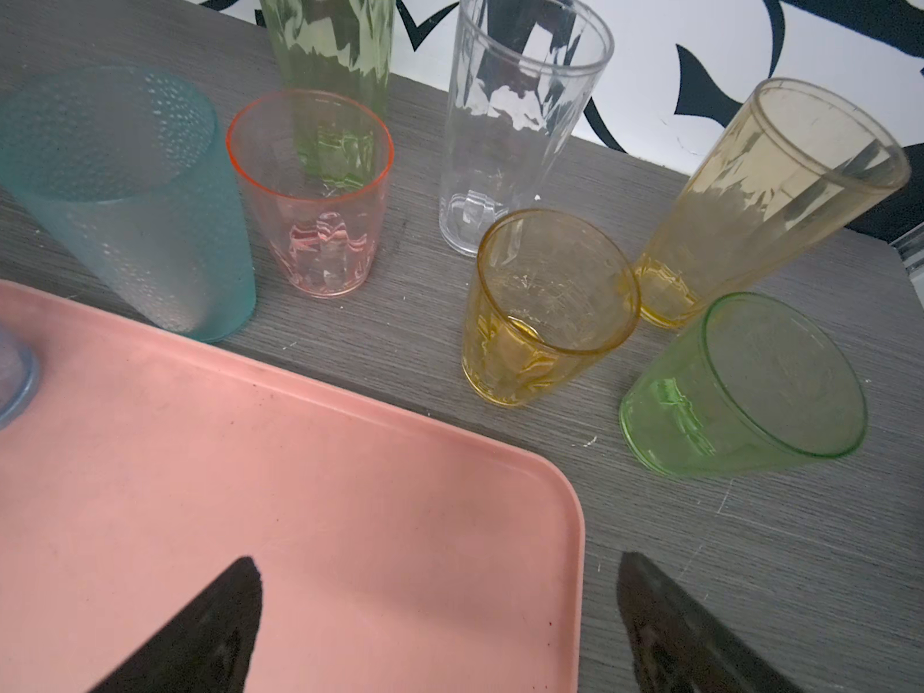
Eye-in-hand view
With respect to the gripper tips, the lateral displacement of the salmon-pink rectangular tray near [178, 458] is 13.7 centimetres left.
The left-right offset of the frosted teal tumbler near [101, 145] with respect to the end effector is 15.7 centimetres left.
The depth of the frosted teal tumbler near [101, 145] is 18.3 centimetres.
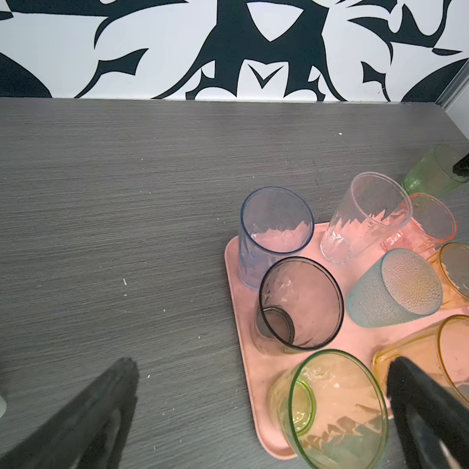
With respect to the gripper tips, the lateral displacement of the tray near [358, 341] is 14.7 centimetres right.
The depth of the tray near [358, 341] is 38.2 centimetres.
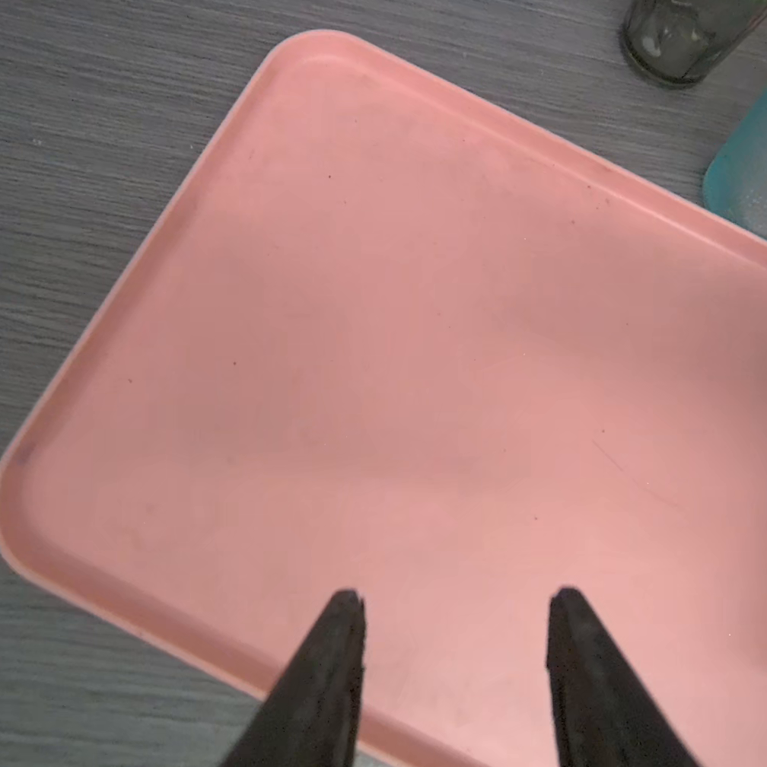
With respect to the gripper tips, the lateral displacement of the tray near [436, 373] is 0.5 centimetres left.
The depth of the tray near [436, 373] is 24.4 centimetres.
